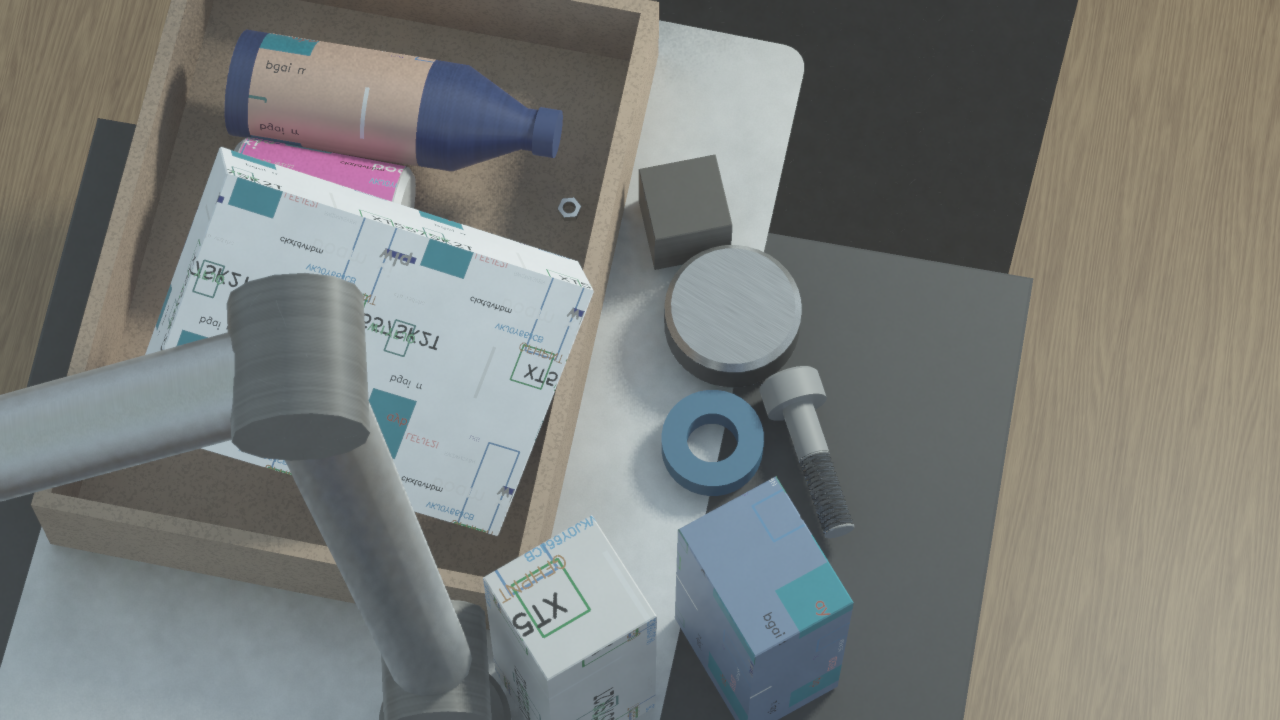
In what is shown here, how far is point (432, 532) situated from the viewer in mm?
2194

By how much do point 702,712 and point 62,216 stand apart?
1297 mm

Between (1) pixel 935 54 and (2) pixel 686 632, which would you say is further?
(1) pixel 935 54

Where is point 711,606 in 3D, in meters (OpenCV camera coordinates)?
(0.041, 0.140, 2.037)

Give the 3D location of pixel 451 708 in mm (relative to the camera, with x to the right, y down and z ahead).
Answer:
(-104, 193, 1982)

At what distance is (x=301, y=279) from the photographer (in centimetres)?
154.7

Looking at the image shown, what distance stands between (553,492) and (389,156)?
0.785 feet

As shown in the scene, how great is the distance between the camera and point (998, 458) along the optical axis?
2.216 metres

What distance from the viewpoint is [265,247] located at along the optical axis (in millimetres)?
2042

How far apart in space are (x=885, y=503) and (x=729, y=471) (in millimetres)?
100

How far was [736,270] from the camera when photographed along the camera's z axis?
2222 mm

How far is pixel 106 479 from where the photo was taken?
7.238ft

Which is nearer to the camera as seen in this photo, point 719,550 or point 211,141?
point 719,550

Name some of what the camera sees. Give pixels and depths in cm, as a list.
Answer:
- box [429, 322]: 207.5 cm
- bolt [798, 411]: 219.6 cm

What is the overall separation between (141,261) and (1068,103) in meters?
1.288

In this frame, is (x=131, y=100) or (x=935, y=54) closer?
(x=935, y=54)

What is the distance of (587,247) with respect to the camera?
226.2cm

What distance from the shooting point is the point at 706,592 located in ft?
6.661
